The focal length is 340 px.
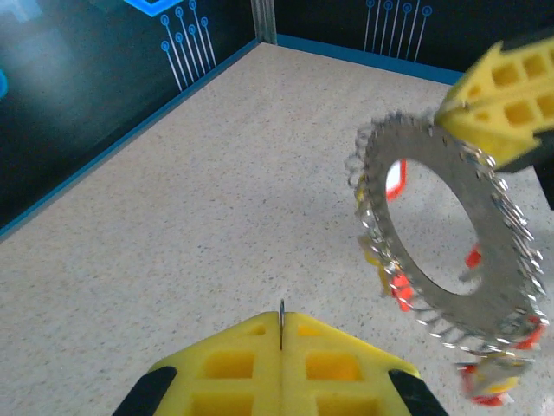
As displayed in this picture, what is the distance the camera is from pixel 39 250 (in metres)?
0.456

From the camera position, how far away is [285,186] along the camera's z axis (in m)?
0.488

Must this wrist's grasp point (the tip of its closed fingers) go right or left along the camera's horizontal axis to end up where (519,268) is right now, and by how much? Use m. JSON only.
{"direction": "right", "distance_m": 0.096}

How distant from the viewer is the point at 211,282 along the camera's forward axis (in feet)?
1.320

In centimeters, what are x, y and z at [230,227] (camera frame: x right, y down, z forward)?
(-6.2, 2.7, 45.1)

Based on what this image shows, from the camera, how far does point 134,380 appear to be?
1.114ft

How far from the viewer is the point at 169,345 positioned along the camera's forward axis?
0.359 m

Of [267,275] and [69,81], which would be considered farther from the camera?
[69,81]

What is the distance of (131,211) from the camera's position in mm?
486

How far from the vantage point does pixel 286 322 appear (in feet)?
0.269

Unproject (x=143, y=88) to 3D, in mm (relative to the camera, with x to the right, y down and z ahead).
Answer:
(-247, -219, 618)

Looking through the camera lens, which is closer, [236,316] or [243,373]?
[243,373]

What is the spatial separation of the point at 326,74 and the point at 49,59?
466mm

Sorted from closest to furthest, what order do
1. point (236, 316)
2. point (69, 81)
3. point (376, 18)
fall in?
point (236, 316), point (69, 81), point (376, 18)

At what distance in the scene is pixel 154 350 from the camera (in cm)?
35.7

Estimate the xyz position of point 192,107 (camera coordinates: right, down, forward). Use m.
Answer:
(-0.160, -0.188, 0.636)

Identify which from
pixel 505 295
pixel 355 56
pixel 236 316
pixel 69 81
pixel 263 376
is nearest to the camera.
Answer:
pixel 263 376

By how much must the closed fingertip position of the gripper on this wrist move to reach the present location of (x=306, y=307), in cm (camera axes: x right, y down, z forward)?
(3.2, 7.6, 27.9)

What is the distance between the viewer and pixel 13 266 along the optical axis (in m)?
0.443

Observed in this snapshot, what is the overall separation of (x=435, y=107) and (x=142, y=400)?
62.8 centimetres

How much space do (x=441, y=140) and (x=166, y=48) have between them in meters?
0.609

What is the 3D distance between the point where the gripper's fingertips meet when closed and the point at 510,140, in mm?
128

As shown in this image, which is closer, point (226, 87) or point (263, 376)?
point (263, 376)

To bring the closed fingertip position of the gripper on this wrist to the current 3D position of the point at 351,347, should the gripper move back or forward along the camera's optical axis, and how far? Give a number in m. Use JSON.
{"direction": "back", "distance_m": 0.023}

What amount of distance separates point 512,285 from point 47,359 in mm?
432

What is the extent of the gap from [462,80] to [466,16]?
1.834 feet

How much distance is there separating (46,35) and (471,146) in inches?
21.76
